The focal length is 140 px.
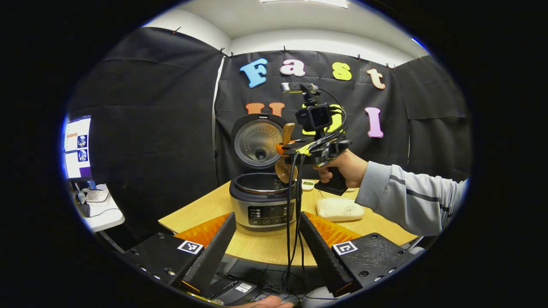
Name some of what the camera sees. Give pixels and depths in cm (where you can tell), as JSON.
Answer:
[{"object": "wooden table", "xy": [261, 248], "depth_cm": 27.6}, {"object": "pale block", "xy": [339, 209], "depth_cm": 39.4}, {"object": "monitor", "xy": [76, 147]}, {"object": "wooden spoon", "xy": [284, 165]}, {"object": "open pot", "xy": [257, 188]}, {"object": "rice cooker", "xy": [261, 204], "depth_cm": 32.3}]

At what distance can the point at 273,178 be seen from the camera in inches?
20.51

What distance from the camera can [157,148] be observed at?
0.645 metres

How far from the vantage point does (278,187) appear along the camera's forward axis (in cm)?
52.3

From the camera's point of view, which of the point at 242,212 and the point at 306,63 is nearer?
the point at 242,212

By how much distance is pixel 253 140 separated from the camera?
0.502 metres

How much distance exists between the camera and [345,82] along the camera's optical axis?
0.898 meters

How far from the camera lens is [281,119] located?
0.460m

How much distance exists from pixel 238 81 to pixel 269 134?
913 millimetres

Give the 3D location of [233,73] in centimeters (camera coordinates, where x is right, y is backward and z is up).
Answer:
(-37.0, -102.9, 86.7)

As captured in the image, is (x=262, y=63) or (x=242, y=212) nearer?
(x=242, y=212)

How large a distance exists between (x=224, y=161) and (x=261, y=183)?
713 millimetres

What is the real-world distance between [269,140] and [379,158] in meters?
0.950

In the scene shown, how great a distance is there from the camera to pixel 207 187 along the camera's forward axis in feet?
3.470

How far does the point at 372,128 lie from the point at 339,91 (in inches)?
17.35

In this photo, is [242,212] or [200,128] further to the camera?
[200,128]

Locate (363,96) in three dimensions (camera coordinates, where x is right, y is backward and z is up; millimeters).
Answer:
(775, -871, 569)

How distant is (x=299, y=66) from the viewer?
0.957m
